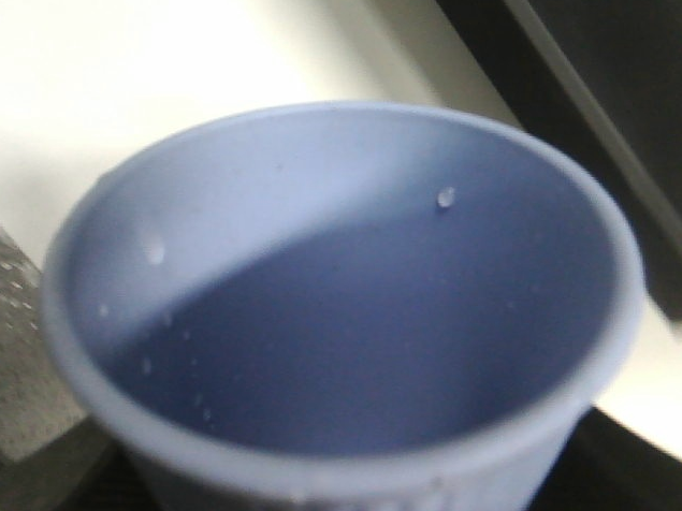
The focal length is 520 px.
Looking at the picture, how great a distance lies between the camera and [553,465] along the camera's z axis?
7.1 centimetres

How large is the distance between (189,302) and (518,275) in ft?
0.198

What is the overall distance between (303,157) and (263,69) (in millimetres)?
195

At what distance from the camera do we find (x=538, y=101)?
0.207 metres

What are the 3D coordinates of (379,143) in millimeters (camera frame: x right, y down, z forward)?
(7, -21, 99)

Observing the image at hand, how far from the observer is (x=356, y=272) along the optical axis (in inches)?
4.56

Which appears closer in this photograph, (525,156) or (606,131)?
(525,156)

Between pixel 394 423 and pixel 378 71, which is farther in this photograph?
pixel 378 71

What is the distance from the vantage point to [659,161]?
216 mm

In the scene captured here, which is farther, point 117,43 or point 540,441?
point 117,43

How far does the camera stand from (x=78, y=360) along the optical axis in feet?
0.191

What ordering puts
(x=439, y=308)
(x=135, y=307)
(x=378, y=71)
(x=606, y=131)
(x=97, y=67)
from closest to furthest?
(x=135, y=307), (x=439, y=308), (x=606, y=131), (x=378, y=71), (x=97, y=67)

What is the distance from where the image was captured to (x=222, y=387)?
9.5 centimetres

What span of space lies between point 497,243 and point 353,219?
0.095 feet

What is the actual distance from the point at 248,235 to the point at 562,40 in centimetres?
17.2

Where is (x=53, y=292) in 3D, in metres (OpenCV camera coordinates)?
(-0.034, 0.004, 0.064)

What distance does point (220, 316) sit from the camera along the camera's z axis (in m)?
0.103

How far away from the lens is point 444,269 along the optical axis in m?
0.110

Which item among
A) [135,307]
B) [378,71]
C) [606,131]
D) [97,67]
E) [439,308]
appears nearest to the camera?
[135,307]

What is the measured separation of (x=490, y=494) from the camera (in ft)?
0.214

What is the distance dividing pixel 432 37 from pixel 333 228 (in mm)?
182

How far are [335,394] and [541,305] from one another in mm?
57

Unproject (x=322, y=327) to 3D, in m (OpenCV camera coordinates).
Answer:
(-0.004, 0.016, 0.120)
